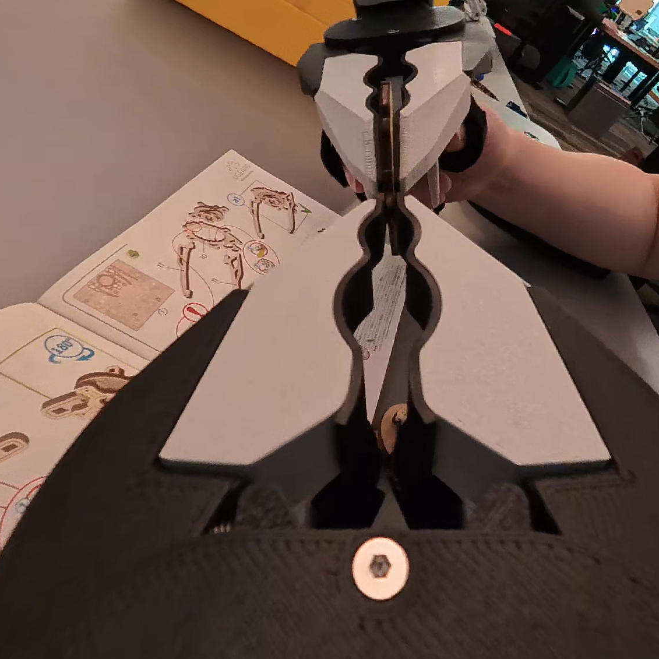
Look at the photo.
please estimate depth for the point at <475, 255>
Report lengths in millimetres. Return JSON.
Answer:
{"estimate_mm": 100}
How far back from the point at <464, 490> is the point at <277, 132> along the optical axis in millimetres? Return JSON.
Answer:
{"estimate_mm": 257}
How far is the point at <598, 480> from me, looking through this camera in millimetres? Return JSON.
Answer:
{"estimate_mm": 62}
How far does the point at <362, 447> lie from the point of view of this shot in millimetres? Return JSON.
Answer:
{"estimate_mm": 215}
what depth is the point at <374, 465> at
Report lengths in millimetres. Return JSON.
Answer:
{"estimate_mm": 214}
